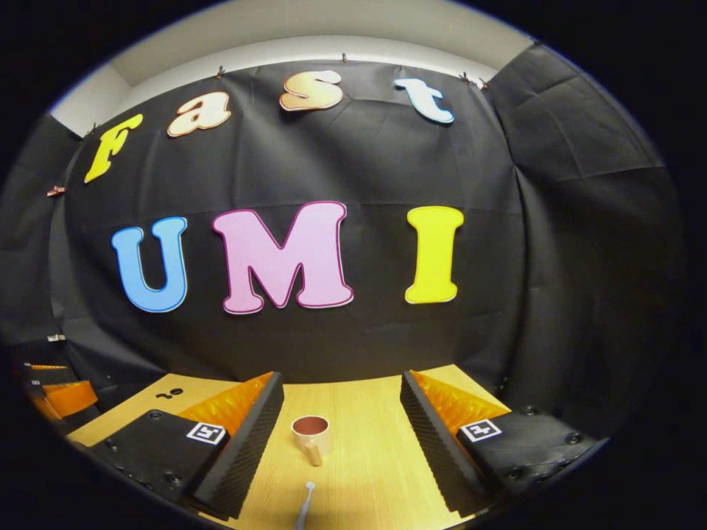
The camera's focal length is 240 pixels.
Which is the closer of the two, the surface at (476, 330) or the cup located at (311, 436)?
The cup located at (311, 436) is closer.

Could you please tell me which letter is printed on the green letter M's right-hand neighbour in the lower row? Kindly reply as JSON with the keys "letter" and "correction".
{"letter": "I", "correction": "The M is pink or light purple, not green."}

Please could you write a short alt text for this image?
Fisheye view of a two-jawed gripper over a wooden table, with colourful letters on a black backdrop behind it.

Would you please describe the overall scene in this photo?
A wide fisheye view shows a light wooden table in front of a black cloth backdrop decorated with large, colourful letters. Two dark gripper jaws with orange parts and square black-and-white markers reach in from the lower left and right. Between them, a mug and a pale, slender utensil-like item rest on the table.

